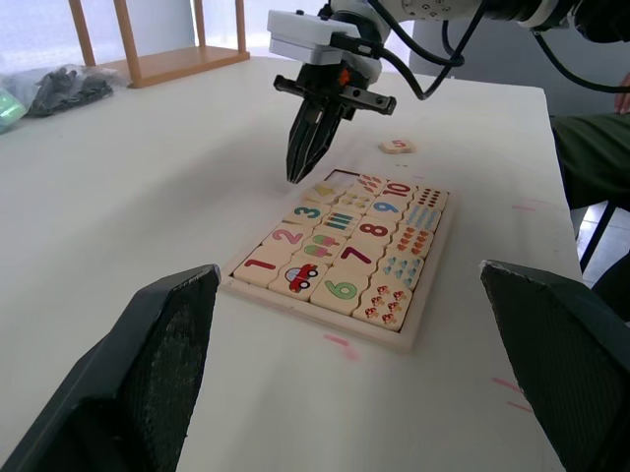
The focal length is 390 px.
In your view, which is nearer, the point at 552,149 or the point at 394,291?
the point at 394,291

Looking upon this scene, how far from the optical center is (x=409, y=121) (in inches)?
20.70

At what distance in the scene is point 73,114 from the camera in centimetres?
52.0

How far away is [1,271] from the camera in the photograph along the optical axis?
246 millimetres

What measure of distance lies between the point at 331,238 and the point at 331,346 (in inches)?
3.86

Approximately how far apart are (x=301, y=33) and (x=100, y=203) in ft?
0.695

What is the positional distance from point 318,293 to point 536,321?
0.166 m

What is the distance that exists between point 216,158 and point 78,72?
0.363 meters

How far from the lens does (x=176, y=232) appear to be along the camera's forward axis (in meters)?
0.289

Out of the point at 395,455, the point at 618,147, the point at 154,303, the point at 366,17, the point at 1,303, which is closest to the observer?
the point at 154,303

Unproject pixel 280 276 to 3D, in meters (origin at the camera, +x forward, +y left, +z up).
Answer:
(0.248, 0.023, -0.026)

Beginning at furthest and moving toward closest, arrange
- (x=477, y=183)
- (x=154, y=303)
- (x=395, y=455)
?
(x=477, y=183)
(x=395, y=455)
(x=154, y=303)

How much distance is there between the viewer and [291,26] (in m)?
0.251

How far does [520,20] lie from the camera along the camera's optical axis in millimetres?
317

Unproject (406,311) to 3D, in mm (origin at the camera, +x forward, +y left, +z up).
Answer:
(227, -53, -44)

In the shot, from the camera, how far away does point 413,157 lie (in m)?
0.426

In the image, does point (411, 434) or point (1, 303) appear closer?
point (411, 434)

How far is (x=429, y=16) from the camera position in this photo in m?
0.321

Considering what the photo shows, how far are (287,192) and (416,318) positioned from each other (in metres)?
0.171

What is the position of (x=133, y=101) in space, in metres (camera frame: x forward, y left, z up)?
(0.575, 0.273, 0.202)

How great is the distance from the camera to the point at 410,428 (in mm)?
170

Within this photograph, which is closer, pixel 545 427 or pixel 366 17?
pixel 545 427
